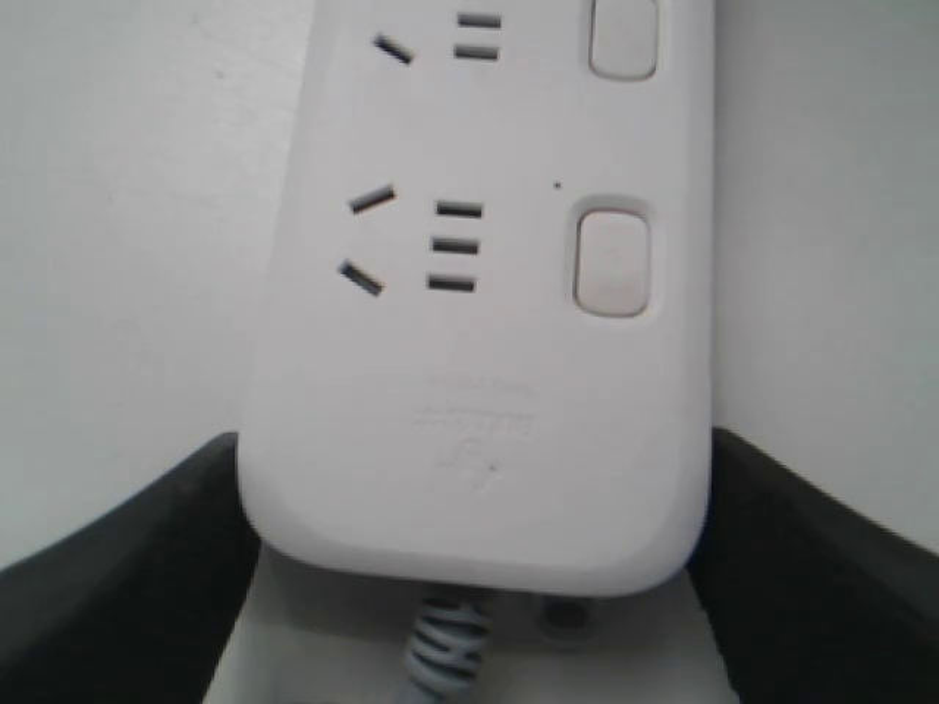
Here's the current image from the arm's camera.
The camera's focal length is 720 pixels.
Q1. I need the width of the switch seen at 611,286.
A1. 12 mm, roughly.

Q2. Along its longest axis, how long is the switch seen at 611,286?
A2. around 18 mm

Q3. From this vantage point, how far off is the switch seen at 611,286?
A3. Roughly 115 mm from the viewpoint.

